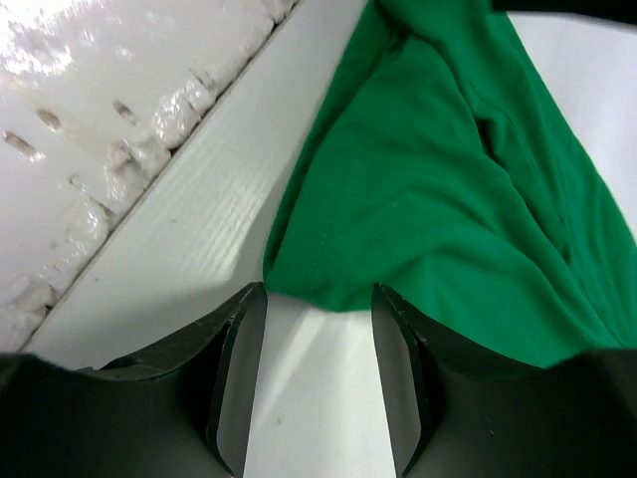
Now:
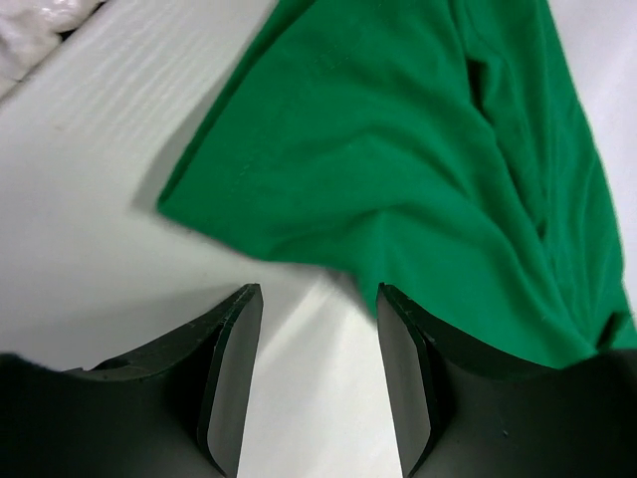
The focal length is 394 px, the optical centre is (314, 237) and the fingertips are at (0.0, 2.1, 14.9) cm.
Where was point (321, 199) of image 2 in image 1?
[378, 253]
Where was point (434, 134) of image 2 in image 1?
[459, 184]
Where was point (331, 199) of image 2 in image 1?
[385, 252]
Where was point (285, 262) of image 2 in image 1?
[354, 311]
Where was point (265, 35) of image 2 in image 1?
[319, 128]
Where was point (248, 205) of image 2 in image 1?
[325, 267]
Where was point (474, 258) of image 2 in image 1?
[511, 288]
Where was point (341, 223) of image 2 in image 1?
[395, 271]
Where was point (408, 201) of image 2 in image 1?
[446, 244]
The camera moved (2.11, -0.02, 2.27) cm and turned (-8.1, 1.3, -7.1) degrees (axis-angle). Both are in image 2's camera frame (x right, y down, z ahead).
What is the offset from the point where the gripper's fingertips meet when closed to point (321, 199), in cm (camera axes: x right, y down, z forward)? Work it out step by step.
Same point in image 1: (378, 253)
Lens distortion: small
Corrected for the turn = (378, 253) rotated by (8.1, -1.3, 7.1) degrees = (370, 205)
Disparity in x = 370 - 321 = 49 px
Pixels from centre = 370 - 314 = 56 px
Depth = (focal length * move right - pixels from centre * move ahead) / disparity = (394 * 2.11 - 56 * 2.27) / 49 = (831.34 - 127.12) / 49 = 704.22 / 49 = 14.4 cm
Right of the camera = (x - centre x) * depth / focal length = (321 - 314) * 14.4 / 394 = 0.3 cm
Down from the camera = (y - centre y) * depth / focal length = (199 - 237) * 14.4 / 394 = -1.4 cm
Offset = (right, down, depth) - fingertips = (0.3, -1.4, 14.4) - (0.0, 2.1, 14.9) = (0.3, -3.5, -0.5) cm
Would the fingertips close on that exact spot? no
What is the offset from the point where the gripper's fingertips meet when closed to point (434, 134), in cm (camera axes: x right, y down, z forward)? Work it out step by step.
Same point in image 1: (459, 184)
Lens distortion: small
Corrected for the turn = (459, 184) rotated by (8.1, -1.3, 7.1) degrees = (462, 145)
Disparity in x = 462 - 434 = 28 px
Pixels from centre = 462 - 314 = 148 px
Depth = (focal length * move right - pixels from centre * move ahead) / disparity = (394 * 2.11 - 148 * 2.27) / 28 = (831.34 - 335.96) / 28 = 495.38 / 28 = 17.7 cm
Right of the camera = (x - centre x) * depth / focal length = (434 - 314) * 17.7 / 394 = 5.4 cm
Down from the camera = (y - centre y) * depth / focal length = (134 - 237) * 17.7 / 394 = -4.6 cm
Offset = (right, down, depth) - fingertips = (5.4, -4.6, 17.7) - (0.0, 2.1, 14.9) = (5.4, -6.7, 2.8) cm
Would the fingertips close on that exact spot? no
